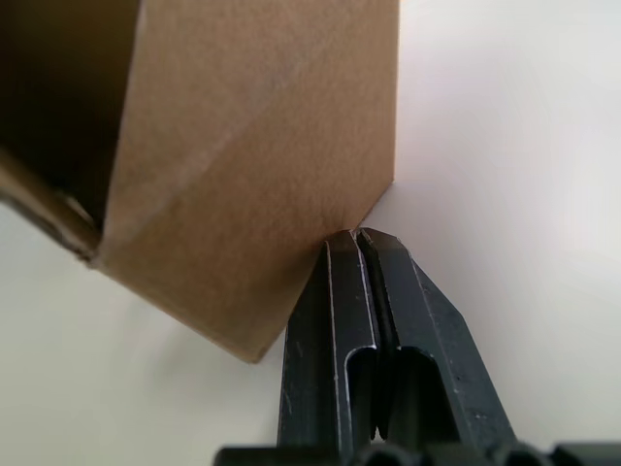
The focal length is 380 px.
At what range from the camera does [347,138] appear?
3.09 inches

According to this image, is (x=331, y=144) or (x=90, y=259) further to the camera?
(x=331, y=144)

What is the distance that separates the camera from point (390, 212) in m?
0.112

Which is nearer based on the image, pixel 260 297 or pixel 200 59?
pixel 200 59

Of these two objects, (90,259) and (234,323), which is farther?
(234,323)

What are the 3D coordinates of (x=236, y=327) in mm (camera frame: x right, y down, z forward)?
(-15, 20, 77)

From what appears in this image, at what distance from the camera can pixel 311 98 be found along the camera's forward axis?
0.211 ft

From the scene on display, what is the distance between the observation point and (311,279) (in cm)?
7.0

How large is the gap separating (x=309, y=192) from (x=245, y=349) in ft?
0.123

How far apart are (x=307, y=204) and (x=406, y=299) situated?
0.089ft

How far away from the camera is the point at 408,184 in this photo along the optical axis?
11.5 centimetres

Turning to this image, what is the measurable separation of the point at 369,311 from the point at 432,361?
0.012 m

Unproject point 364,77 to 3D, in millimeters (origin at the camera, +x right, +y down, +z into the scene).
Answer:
(11, -30, 74)

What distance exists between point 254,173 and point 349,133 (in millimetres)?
27

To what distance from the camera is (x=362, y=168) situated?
0.092m

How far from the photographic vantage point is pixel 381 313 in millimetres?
63

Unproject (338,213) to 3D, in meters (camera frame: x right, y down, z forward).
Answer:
(0.007, -0.004, 0.092)

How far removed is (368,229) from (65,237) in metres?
0.057

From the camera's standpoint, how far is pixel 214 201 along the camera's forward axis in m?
0.058

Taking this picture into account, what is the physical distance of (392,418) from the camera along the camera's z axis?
0.063 metres

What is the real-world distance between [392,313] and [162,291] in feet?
0.119
